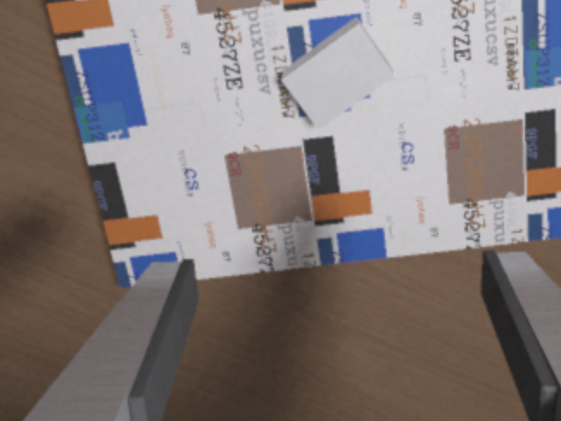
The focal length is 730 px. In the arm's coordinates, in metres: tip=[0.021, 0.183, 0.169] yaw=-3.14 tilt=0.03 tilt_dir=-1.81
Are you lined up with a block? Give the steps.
Block: at (337, 73)
Spot straight below the gripper: (330, 73)
Error right in the image ≈ 0.003 m
Error up in the image ≈ 0.000 m
Image right, in the arm's axes = (cos(yaw), sin(yaw)) = (cos(-3.14), sin(-3.14)) = (-1.000, -0.002)
Image up, in the arm's axes = (-sin(yaw), cos(yaw)) = (0.002, -1.000)
Move = error right × image right + error up × image up = 0.003 × (-1.000, -0.002) + 0.000 × (0.002, -1.000) = (-0.003, 0.000) m
New position = tip + move = (0.021, 0.183) + (-0.003, 0.000) = (0.018, 0.183) m
Length of the move = √((-0.003)² + 0.000²) = 0.003 m
Lined up (within 0.02 m)? 0.003 < 0.02, so yes
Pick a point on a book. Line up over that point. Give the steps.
Book: at (411, 156)
Spot straight below the gripper: (330, 73)
Error right in the image ≈ 0.037 m
Error up in the image ≈ -0.045 m
Image right, in the arm's axes = (cos(yaw), sin(yaw)) = (cos(-3.14), sin(-3.14)) = (-1.000, -0.002)
Image up, in the arm's axes = (-sin(yaw), cos(yaw)) = (0.002, -1.000)
Move = error right × image right + error up × image up = 0.037 × (-1.000, -0.002) + (-0.045) × (0.002, -1.000) = (-0.037, 0.045) m
New position = tip + move = (0.021, 0.183) + (-0.037, 0.045) = (-0.016, 0.228) m
Length of the move = √((-0.037)² + 0.045²) = 0.058 m
Lined up to begin with (within 0.02 m)? 0.058 ≥ 0.02, so no
